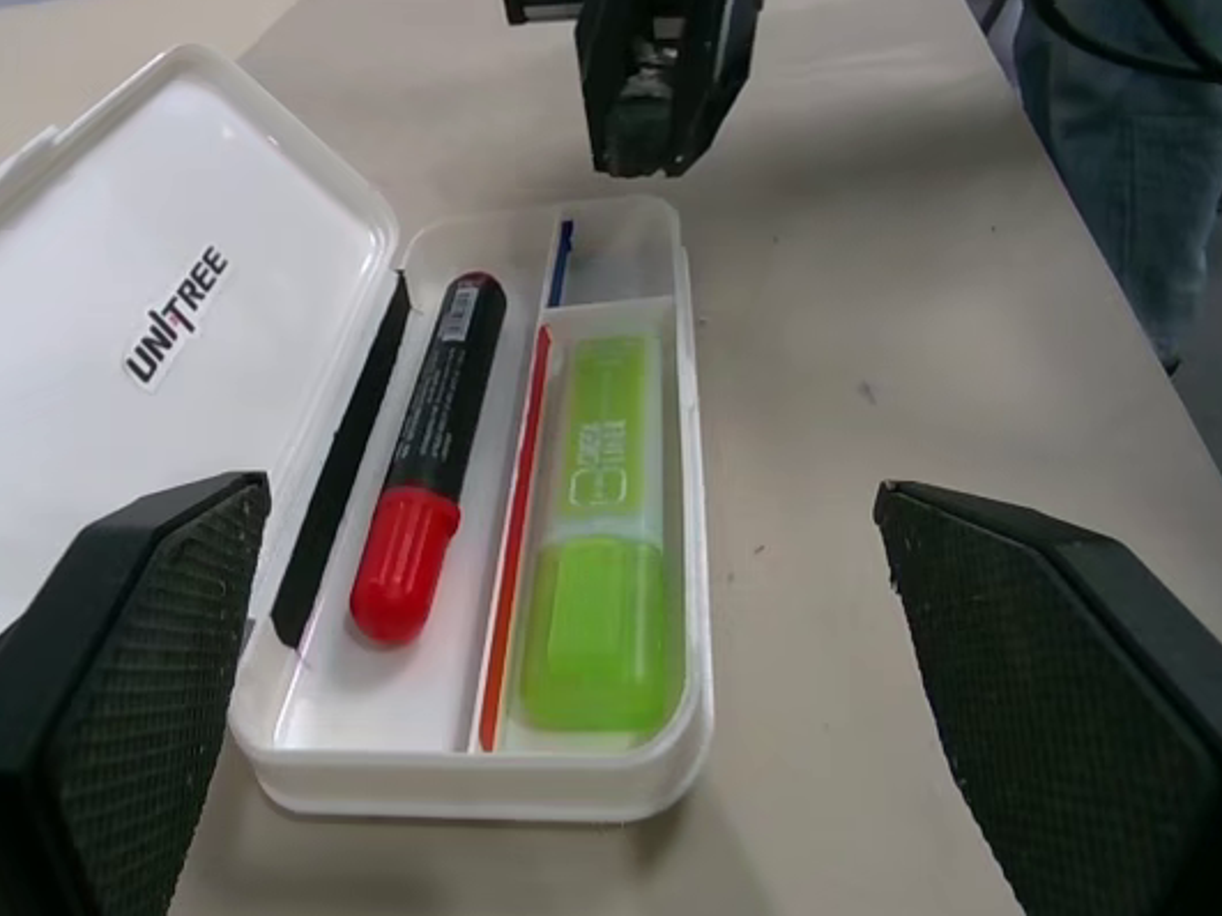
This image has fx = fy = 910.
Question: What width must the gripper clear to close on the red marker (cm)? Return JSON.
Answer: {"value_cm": 1.7}

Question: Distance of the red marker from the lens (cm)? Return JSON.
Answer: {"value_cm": 21.2}

